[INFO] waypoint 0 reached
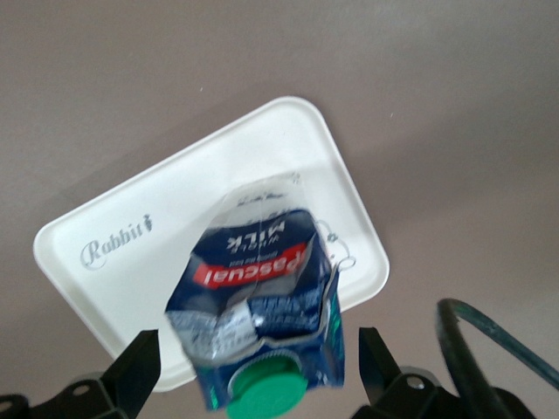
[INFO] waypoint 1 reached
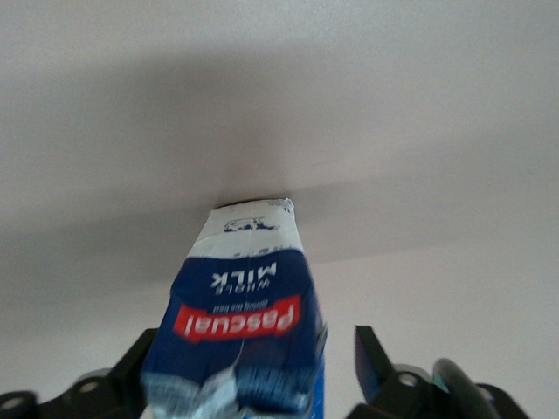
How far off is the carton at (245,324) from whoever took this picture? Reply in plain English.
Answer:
About 13.2 centimetres from the camera.
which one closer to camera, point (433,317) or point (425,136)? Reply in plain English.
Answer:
point (425,136)
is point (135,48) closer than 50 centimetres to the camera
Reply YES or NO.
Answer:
YES.
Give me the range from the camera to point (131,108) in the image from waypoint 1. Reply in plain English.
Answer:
I'd estimate 25.7 centimetres.
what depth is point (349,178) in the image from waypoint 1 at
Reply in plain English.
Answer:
Depth: 29.3 centimetres.
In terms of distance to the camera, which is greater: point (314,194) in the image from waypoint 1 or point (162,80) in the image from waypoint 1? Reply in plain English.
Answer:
That would be point (314,194) in the image from waypoint 1.
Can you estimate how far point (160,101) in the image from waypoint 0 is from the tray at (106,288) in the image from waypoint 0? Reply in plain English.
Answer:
Estimated: 19.4 centimetres.
